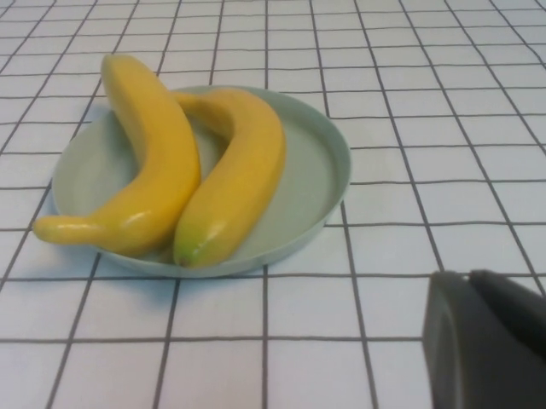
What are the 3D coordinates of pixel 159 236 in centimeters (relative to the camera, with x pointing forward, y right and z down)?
(28.2, -6.1, 1.1)

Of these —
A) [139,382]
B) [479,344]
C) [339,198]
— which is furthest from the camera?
[339,198]

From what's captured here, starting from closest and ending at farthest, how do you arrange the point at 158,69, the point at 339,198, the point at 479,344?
the point at 479,344
the point at 339,198
the point at 158,69

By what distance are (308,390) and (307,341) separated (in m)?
0.027

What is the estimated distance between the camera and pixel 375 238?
12.21 inches

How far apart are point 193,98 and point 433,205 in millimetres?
188

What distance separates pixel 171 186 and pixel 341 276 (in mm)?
108

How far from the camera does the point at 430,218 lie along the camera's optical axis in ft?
1.058

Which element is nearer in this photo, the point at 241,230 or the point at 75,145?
the point at 241,230

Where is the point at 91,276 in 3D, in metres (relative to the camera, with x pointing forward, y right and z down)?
(0.296, -0.102, 0.035)

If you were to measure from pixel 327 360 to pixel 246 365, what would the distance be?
0.039 meters

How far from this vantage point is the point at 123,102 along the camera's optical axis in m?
0.358

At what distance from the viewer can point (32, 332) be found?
0.882ft

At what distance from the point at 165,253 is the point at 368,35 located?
355mm

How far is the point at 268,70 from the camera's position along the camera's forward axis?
1.591ft

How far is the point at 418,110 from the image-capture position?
1.379 ft

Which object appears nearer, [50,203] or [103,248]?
[103,248]

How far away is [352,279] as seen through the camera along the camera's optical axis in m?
0.286

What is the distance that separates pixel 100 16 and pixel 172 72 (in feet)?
0.612

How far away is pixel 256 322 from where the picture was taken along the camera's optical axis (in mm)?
267

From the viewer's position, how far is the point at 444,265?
292mm

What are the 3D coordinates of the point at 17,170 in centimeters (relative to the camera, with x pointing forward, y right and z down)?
(37.8, -18.4, -3.3)

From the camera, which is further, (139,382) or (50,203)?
(50,203)
